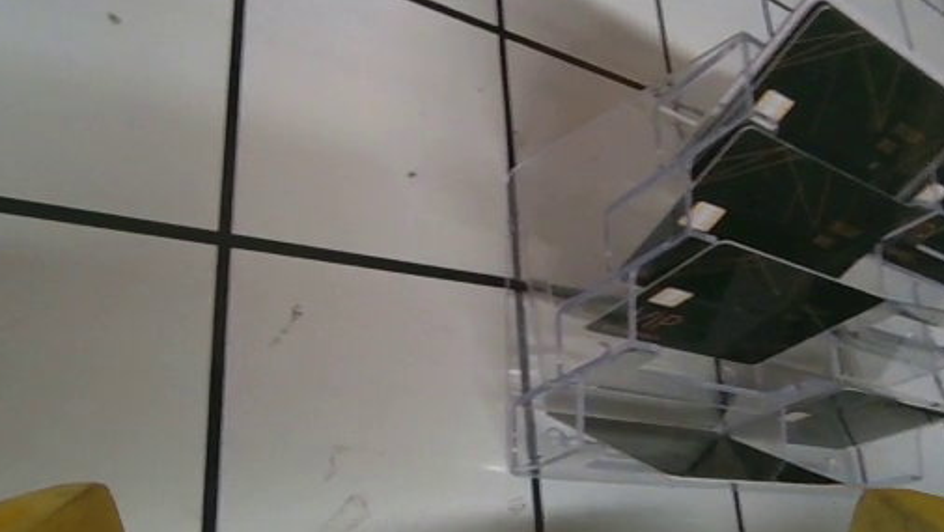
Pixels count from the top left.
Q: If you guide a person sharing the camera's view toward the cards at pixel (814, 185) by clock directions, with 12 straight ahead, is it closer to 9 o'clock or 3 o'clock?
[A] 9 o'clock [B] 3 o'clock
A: [B] 3 o'clock
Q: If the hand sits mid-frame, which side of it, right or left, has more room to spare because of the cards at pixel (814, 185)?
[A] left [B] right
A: [A] left
